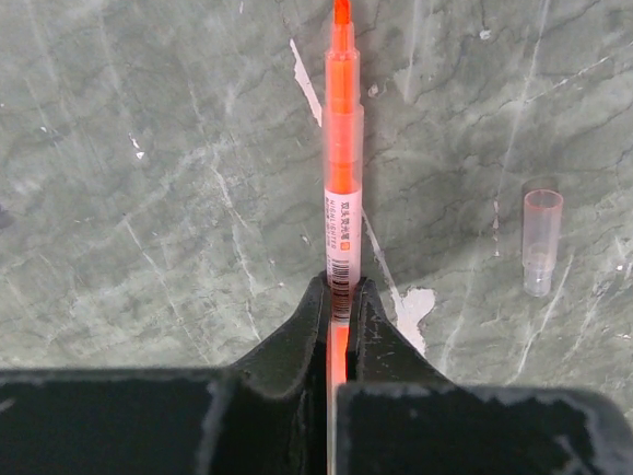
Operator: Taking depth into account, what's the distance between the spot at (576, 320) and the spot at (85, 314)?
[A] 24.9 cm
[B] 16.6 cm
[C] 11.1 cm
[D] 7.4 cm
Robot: B
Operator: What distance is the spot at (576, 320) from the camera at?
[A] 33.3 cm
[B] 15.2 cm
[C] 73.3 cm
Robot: B
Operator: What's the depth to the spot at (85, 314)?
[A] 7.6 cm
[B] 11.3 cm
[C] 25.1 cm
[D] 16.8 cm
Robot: D
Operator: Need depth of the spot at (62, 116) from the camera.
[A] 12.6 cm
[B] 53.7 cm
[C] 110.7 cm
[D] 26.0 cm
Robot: A
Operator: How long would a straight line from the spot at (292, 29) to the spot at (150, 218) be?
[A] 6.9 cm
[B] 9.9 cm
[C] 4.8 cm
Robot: A
